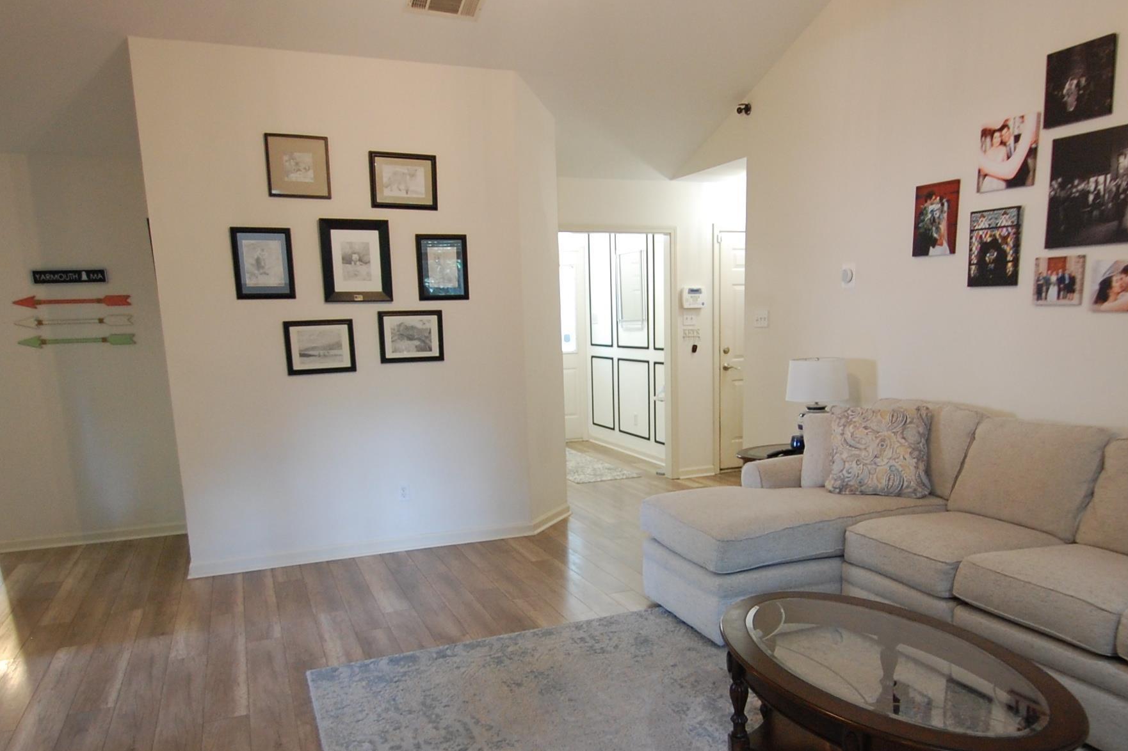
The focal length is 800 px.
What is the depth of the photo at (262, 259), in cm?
449.6
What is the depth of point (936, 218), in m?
4.109
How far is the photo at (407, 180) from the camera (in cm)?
459.6
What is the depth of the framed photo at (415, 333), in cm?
472.8
